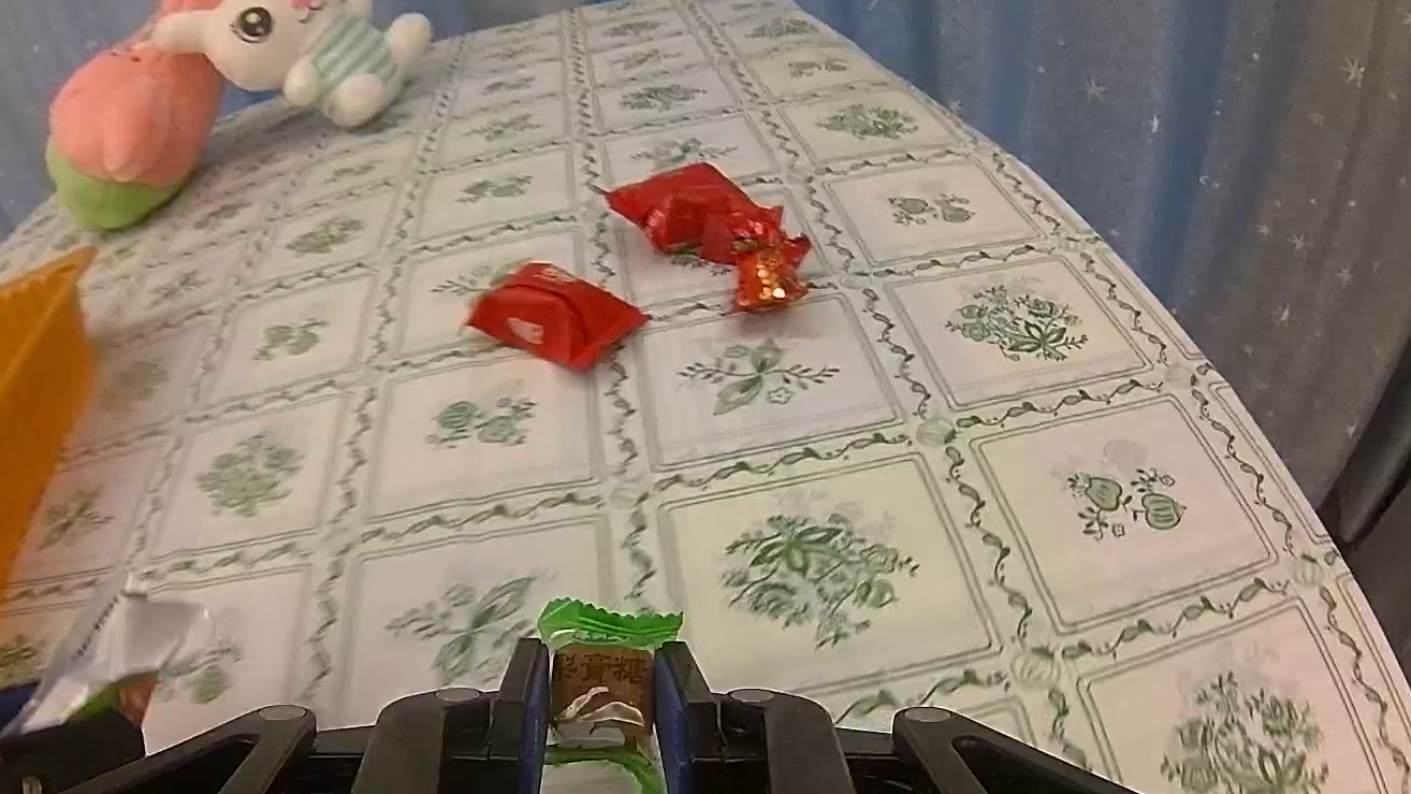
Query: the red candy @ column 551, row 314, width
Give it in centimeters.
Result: about 3 centimeters
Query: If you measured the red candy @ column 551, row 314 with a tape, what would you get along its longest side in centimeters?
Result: about 5 centimeters
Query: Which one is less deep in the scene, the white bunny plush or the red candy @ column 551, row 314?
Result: the red candy
